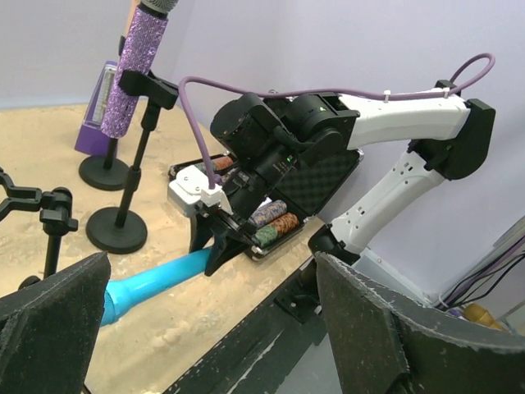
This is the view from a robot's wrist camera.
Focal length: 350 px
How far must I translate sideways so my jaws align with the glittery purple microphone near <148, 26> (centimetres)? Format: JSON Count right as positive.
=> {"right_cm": -9.4}
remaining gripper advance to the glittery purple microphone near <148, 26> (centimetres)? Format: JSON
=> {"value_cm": 36.6}
